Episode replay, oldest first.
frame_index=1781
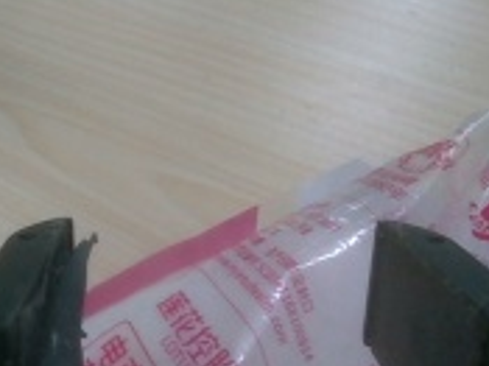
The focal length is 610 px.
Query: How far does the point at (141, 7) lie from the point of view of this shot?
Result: around 334 mm
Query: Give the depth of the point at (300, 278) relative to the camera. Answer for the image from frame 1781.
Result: around 154 mm
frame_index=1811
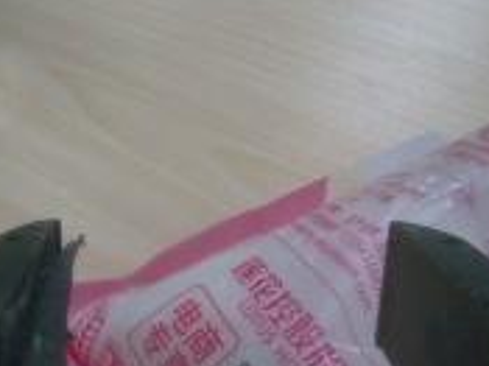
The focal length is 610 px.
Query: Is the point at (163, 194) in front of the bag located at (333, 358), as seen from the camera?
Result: no
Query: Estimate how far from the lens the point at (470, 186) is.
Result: around 162 mm
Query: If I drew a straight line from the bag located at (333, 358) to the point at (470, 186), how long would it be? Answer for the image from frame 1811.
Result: around 62 mm
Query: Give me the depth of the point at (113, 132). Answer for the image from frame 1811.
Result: around 246 mm
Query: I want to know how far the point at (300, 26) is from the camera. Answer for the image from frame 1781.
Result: around 336 mm
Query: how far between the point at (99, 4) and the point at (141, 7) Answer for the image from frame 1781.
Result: around 23 mm
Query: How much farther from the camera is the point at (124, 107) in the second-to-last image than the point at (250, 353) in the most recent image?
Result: 141 mm
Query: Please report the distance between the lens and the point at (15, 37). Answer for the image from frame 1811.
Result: around 283 mm
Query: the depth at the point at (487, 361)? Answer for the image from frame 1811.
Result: around 74 mm
